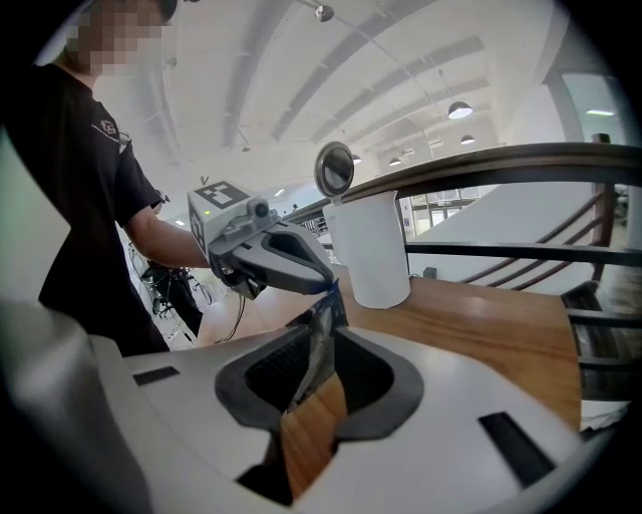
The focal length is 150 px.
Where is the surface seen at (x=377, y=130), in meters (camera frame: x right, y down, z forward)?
(1.992, -4.381, 4.367)

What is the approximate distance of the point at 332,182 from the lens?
0.334 m

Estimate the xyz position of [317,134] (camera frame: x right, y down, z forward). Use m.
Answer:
(-0.158, -4.184, 4.554)

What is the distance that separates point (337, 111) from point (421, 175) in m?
5.128

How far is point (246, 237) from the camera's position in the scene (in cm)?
16.6

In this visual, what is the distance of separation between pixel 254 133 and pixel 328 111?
87.67 inches

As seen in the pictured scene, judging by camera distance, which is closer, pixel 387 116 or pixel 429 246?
pixel 429 246

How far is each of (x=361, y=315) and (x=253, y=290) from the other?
9.19 inches

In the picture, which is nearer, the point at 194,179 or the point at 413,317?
the point at 413,317

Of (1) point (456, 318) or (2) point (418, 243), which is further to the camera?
(2) point (418, 243)

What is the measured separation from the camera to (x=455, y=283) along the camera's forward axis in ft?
0.964

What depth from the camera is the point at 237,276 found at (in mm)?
180

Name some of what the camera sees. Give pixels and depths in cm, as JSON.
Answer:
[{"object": "kettle", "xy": [368, 251], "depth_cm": 29.1}]

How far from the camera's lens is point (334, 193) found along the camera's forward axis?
0.352 m

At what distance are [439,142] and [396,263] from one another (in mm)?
7094

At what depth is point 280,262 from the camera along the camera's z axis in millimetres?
145

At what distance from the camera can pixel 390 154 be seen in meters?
5.921

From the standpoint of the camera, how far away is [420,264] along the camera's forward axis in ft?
6.235
